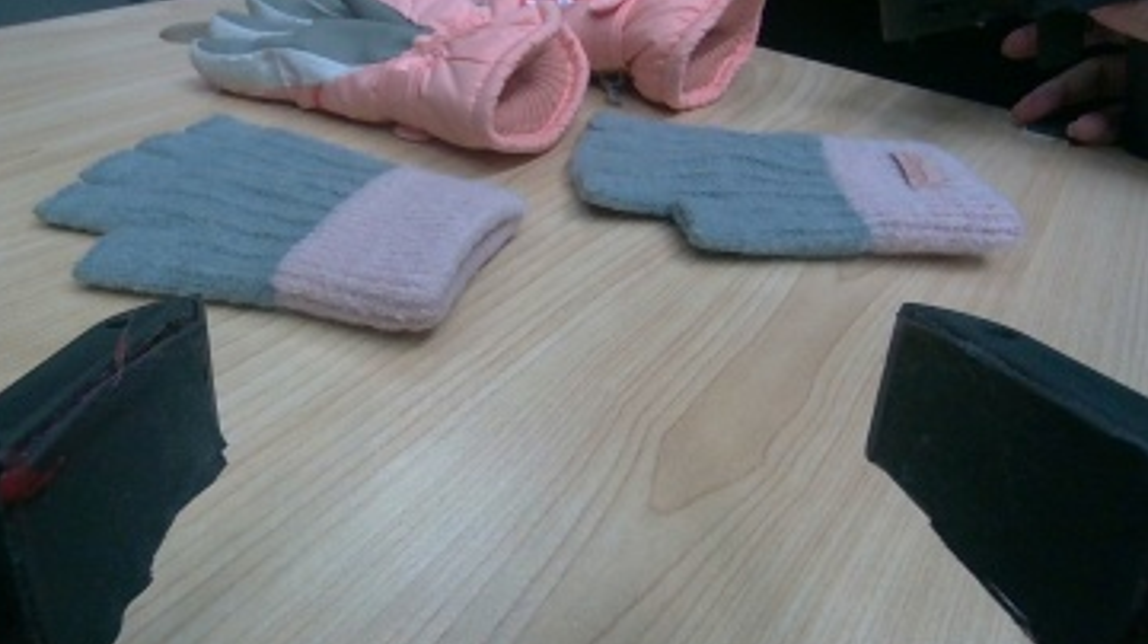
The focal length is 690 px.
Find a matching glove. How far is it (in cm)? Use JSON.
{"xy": [763, 192], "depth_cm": 25.6}
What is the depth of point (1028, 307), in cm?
22.6
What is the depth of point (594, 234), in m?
0.251
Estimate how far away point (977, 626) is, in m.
0.136
